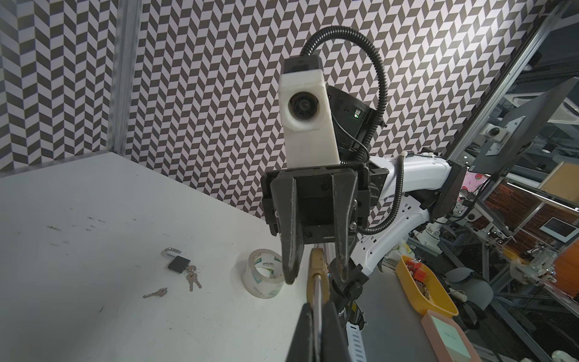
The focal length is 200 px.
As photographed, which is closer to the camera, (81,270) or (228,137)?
(81,270)

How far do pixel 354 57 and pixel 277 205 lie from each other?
2.030 ft

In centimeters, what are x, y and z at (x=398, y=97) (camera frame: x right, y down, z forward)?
(27.3, -30.0, 64.0)

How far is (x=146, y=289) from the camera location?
1.183 ft

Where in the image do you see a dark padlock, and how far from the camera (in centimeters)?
(177, 261), 42.2 centimeters

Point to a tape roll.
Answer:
(264, 272)

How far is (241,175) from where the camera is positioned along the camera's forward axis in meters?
0.732

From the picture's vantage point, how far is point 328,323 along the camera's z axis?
3.05 inches

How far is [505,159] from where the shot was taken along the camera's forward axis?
0.570 meters

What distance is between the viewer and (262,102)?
641 mm

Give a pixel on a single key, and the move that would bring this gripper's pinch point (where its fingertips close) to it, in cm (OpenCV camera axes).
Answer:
(158, 293), offset (-27.8, 10.9, 27.0)

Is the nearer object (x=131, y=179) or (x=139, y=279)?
(x=139, y=279)

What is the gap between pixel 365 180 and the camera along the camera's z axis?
19.6 cm

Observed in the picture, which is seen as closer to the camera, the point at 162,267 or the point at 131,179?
the point at 162,267

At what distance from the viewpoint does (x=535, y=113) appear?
1.802 ft

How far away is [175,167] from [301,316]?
80.4cm

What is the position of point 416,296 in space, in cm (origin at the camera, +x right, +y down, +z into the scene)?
(35.0, 30.9, 68.7)

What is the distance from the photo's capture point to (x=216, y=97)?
24.90 inches

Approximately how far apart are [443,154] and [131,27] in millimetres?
998

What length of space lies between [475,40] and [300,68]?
73.7 centimetres
